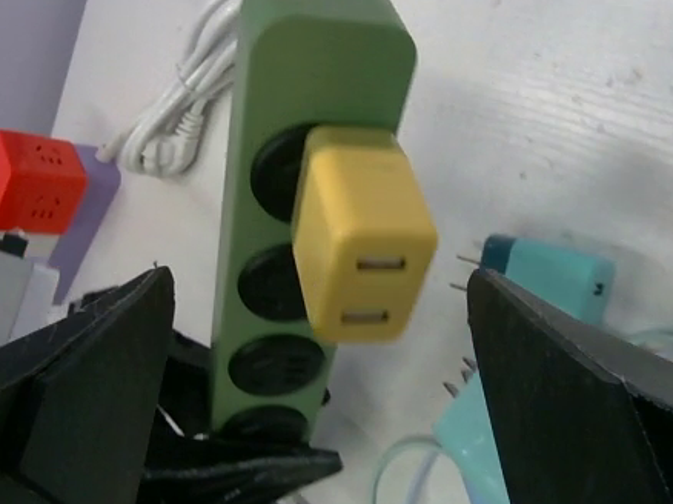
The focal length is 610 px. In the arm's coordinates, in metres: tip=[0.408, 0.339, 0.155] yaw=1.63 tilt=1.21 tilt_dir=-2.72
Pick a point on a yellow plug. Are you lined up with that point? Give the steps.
Yellow plug: at (363, 225)
Going straight down, the gripper lands at: (320, 283)
Offset right in the picture ≈ 0.020 m
Offset up in the picture ≈ 0.012 m
Picture right, in the arm's axes = (cos(yaw), sin(yaw)) = (cos(1.63), sin(1.63)) = (-0.059, 0.998)
Picture up, in the arm's axes = (-sin(yaw), cos(yaw)) = (-0.998, -0.059)
Move = offset right · picture right + offset up · picture up = 0.020 · (-0.059, 0.998) + 0.012 · (-0.998, -0.059) = (-0.013, 0.019) m
New position = tip + move = (0.408, 0.339) + (-0.013, 0.019) = (0.395, 0.358) m
Distance to move = √((-0.013)² + 0.019²) = 0.023 m
Lined up (within 0.02 m)? 0.023 ≥ 0.02, so no
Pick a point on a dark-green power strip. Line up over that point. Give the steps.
Dark-green power strip: at (324, 48)
Going straight down, the gripper lands at: (320, 283)
Offset right in the picture ≈ 0.009 m
Offset up in the picture ≈ 0.057 m
Picture right, in the arm's axes = (cos(yaw), sin(yaw)) = (cos(1.63), sin(1.63)) = (-0.059, 0.998)
Picture up, in the arm's axes = (-sin(yaw), cos(yaw)) = (-0.998, -0.059)
Move = offset right · picture right + offset up · picture up = 0.009 · (-0.059, 0.998) + 0.057 · (-0.998, -0.059) = (-0.057, 0.006) m
New position = tip + move = (0.408, 0.339) + (-0.057, 0.006) = (0.351, 0.345) m
Distance to move = √((-0.057)² + 0.006²) = 0.057 m
Lined up already (within 0.02 m)? 0.057 ≥ 0.02, so no
